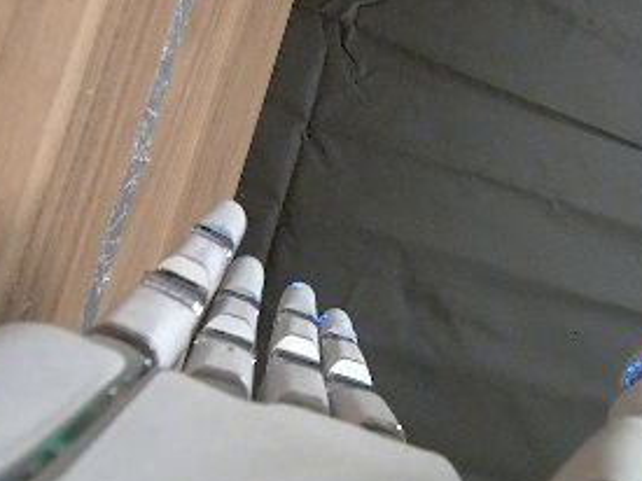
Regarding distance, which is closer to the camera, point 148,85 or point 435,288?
point 148,85

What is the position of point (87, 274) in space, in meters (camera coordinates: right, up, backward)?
(-0.114, -0.017, -0.277)

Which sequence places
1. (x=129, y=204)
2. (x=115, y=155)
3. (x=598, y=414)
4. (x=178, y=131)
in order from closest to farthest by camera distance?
(x=115, y=155), (x=129, y=204), (x=178, y=131), (x=598, y=414)

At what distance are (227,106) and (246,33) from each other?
2.10 inches

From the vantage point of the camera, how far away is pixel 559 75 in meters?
0.567

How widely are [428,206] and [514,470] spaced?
0.903 feet

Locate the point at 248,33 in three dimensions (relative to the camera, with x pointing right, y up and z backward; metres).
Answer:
(-0.054, 0.150, -0.437)

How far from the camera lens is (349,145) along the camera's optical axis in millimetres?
562

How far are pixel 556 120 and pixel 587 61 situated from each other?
7.3 cm

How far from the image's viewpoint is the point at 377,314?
0.540 metres

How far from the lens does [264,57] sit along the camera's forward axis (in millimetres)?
516

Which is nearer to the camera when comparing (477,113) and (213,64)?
(213,64)

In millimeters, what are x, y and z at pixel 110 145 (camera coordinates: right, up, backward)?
(-96, 40, -264)

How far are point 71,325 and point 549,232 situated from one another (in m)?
0.465

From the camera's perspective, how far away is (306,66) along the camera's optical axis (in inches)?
22.50

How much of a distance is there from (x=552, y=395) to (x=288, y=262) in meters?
0.311

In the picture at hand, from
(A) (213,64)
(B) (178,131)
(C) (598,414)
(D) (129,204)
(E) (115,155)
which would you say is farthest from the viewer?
(C) (598,414)

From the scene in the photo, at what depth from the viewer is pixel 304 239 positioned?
0.552m

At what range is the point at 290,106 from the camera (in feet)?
1.860

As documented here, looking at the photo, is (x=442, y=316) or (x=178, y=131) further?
(x=442, y=316)

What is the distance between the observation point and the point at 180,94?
1.094ft

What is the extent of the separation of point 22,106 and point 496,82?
0.489 m

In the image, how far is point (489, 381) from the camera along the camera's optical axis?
530mm
